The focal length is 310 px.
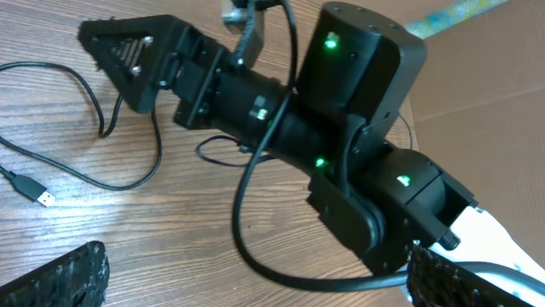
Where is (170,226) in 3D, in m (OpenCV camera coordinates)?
(-0.131, 0.093, 0.391)

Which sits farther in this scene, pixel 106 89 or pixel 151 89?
pixel 106 89

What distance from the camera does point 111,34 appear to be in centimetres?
21.3

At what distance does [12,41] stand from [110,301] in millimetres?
299

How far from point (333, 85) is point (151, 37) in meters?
0.123

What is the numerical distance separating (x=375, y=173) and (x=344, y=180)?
0.86 inches

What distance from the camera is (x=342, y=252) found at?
589 millimetres

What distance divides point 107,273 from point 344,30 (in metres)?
0.168

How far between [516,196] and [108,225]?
2.638 feet

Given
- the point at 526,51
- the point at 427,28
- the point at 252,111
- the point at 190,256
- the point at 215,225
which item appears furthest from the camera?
the point at 427,28

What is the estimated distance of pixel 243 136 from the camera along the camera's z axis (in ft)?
0.791

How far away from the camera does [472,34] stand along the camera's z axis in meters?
0.768

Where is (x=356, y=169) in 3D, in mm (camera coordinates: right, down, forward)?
(56, 10, 209)

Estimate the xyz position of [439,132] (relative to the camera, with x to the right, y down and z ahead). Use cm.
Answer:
(43.7, -5.6, 81.9)

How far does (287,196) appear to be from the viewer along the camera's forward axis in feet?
1.722

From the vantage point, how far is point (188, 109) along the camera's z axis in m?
0.216

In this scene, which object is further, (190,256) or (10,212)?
(190,256)

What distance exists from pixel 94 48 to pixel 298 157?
168 millimetres

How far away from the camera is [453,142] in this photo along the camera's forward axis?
79.5 centimetres

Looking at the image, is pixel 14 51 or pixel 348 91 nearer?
pixel 348 91

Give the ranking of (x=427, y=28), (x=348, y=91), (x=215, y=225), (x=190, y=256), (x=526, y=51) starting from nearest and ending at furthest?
(x=348, y=91), (x=190, y=256), (x=215, y=225), (x=526, y=51), (x=427, y=28)

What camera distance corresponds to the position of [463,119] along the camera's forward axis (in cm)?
77.7

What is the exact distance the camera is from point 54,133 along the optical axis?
32.7cm
